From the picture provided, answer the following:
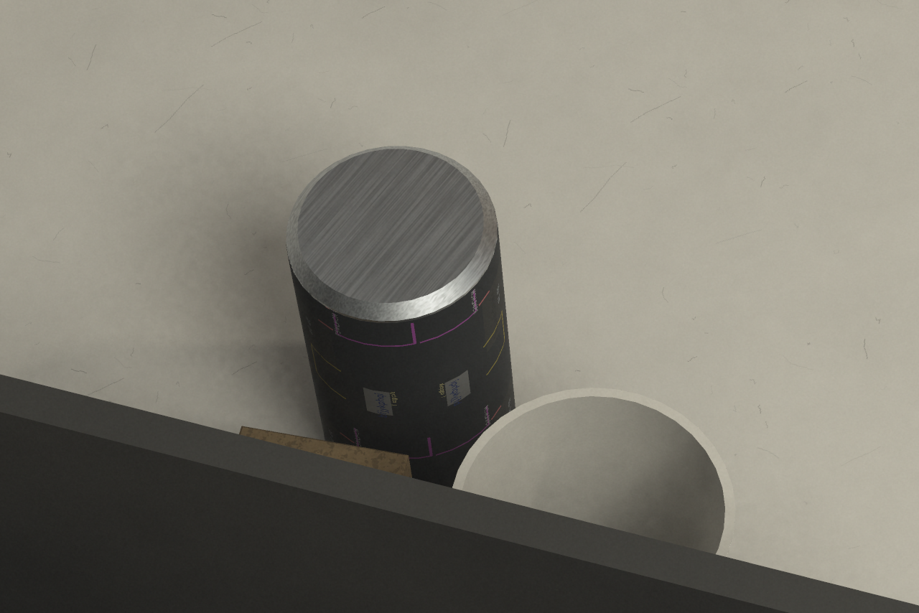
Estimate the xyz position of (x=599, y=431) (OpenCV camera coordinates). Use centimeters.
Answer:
(4.2, 3.8, 91.8)

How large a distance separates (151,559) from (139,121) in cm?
31.1

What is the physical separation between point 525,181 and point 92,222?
15.7cm

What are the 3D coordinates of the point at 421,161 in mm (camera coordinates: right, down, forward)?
(-12, -46, 947)

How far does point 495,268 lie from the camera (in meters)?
0.938

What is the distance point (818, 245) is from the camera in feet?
3.498

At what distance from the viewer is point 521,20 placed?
113.0 cm

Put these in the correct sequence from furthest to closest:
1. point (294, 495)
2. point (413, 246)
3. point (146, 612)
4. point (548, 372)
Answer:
point (548, 372) > point (413, 246) > point (146, 612) > point (294, 495)

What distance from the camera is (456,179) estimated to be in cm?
94.2

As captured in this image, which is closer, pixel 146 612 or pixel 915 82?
pixel 146 612

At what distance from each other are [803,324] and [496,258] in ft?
0.513

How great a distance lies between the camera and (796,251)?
1066 mm

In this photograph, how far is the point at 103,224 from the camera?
42.97 inches

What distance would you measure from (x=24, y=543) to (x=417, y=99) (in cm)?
31.3

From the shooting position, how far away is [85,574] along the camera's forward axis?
862 millimetres

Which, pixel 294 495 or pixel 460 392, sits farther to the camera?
pixel 460 392

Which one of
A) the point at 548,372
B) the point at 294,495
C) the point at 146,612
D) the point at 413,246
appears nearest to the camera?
the point at 294,495

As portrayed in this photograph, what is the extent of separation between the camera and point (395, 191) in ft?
3.088

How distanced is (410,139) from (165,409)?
140mm

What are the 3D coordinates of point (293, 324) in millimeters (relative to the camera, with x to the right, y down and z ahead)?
(-59, 6, 1063)

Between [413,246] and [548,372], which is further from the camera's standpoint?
[548,372]

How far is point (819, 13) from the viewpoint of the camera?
112.2 cm

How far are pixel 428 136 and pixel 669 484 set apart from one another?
227 millimetres
